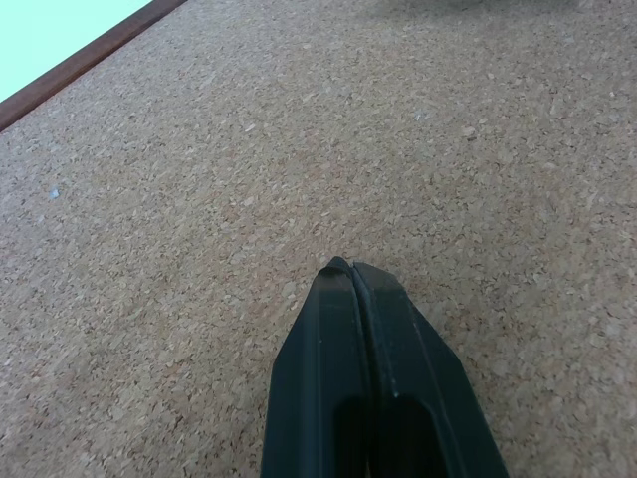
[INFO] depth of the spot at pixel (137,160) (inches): 5.8
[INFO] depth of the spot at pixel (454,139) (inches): 5.0
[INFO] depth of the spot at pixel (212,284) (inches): 4.5
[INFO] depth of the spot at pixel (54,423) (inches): 3.9
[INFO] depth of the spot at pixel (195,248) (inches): 4.8
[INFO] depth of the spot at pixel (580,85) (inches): 5.2
